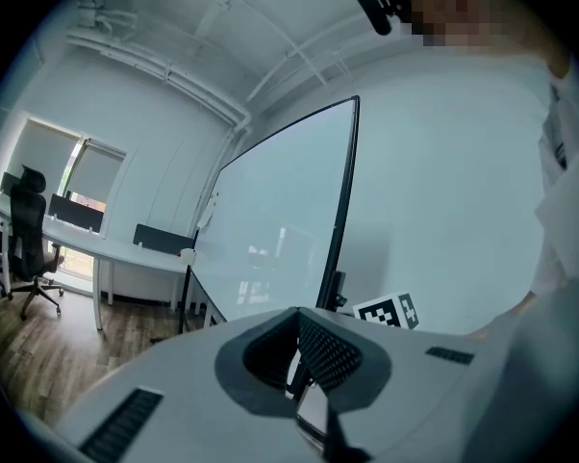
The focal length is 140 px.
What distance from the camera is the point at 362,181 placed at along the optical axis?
0.79 m

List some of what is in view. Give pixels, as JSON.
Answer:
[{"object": "whiteboard", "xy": [274, 229]}]

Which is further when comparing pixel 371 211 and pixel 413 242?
pixel 371 211

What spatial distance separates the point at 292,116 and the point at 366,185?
1.57 meters

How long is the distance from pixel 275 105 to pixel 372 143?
208.6 cm

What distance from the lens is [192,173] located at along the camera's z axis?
64.35 inches

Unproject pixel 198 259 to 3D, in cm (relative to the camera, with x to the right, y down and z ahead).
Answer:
(-66.7, 20.2, 96.0)

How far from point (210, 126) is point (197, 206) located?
1176 millimetres

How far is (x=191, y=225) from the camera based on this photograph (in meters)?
1.67

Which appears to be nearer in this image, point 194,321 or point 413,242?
point 413,242

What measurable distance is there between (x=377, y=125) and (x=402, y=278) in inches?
39.66

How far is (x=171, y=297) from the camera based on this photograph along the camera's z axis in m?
1.54

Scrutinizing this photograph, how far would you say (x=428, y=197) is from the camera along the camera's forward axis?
0.52m

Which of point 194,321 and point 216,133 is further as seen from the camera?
point 216,133

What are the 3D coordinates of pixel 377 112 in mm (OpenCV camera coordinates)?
(656, -911, 812)

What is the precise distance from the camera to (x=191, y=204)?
1667 millimetres

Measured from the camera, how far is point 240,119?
1.78m

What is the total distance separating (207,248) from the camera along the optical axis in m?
0.85
